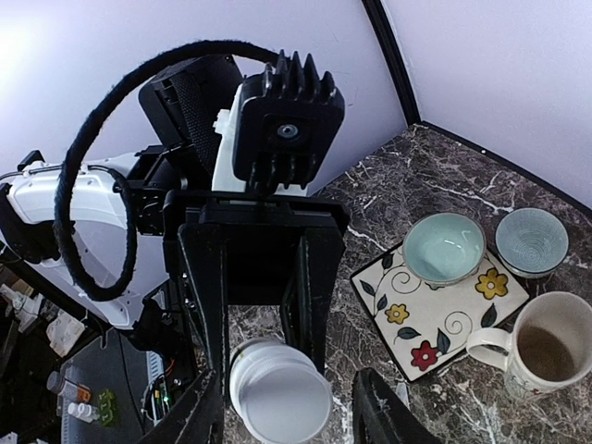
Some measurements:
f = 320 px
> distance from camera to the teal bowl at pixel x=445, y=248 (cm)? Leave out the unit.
43.0
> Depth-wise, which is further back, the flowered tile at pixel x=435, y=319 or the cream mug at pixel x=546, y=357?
flowered tile
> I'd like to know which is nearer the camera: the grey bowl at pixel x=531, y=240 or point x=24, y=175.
point x=24, y=175
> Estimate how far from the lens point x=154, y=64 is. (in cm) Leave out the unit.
10.6
